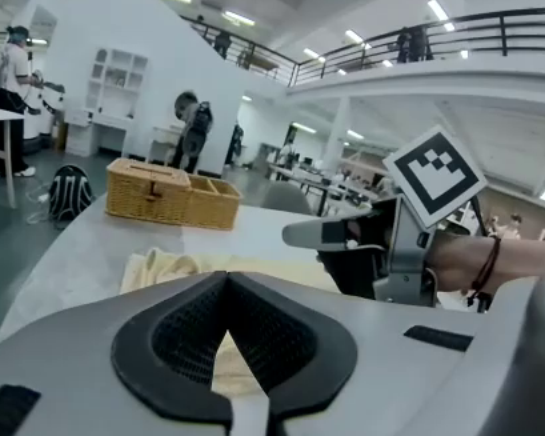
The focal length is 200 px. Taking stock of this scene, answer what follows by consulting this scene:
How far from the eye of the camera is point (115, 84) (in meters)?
2.20

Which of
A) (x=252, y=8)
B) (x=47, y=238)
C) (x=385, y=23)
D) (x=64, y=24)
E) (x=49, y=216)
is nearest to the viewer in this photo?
(x=47, y=238)

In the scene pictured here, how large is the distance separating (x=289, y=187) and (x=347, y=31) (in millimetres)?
7239

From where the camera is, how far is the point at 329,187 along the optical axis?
2087 mm

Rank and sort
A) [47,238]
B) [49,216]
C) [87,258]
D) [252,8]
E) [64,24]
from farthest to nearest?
1. [252,8]
2. [64,24]
3. [49,216]
4. [47,238]
5. [87,258]

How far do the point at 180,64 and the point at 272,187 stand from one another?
11.164ft

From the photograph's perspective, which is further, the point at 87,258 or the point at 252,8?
the point at 252,8

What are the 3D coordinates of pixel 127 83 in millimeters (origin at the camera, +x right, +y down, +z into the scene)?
(-2375, -2206, 2292)

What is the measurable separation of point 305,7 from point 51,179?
7.88 meters

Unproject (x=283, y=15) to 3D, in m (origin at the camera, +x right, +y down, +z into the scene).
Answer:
(0.825, -7.066, 5.078)

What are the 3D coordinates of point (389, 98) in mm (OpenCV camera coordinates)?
(2081, -1872, 2911)

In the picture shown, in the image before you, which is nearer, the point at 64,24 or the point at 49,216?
the point at 49,216

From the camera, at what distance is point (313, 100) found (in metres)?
4.43

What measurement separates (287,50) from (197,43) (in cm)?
565.3

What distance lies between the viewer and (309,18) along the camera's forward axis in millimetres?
4442

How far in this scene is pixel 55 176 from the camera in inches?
35.95

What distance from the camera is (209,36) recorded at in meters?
4.04

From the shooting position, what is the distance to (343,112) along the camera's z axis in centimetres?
361.1

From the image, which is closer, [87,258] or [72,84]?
[87,258]

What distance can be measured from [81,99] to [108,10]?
1.75m

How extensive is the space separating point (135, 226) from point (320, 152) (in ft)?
27.46

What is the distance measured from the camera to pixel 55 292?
0.16 metres

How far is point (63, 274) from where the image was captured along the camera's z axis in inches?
7.18
